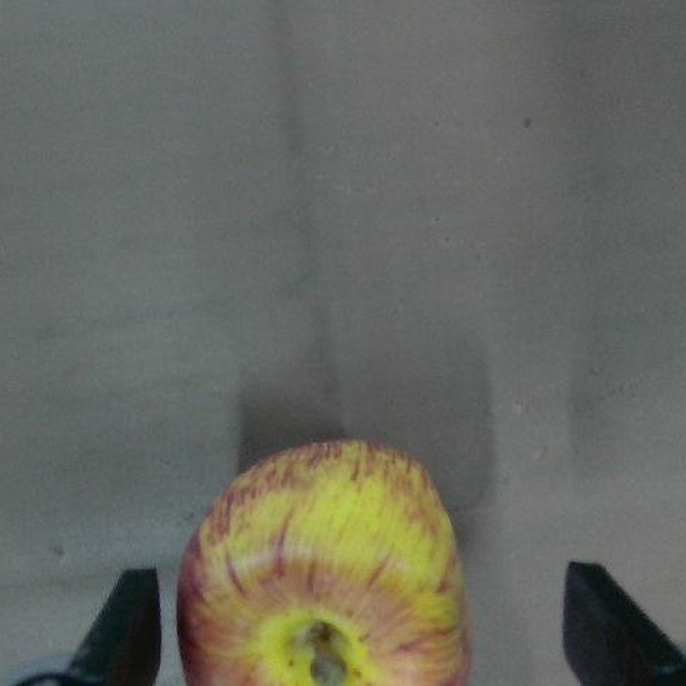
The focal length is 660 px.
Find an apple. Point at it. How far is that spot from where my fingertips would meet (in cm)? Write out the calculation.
Where the fingertips would meet: pixel (358, 584), depth ≈ 16.0 cm
Apple: pixel (320, 575), depth ≈ 12.5 cm
Ahead = object depth − fingertip depth = 12.5 − 16.0 = -3.5 cm
Right of the fingertips ≈ -1.0 cm
Down from the fingertips ≈ -1.4 cm
Distance = √(ahead² + right² + down²) = √((-3.5)² + (-1.0)² + (-1.4)²) = 3.9 cm
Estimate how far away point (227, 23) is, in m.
0.175
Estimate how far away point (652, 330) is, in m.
0.181
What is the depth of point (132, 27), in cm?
17.6
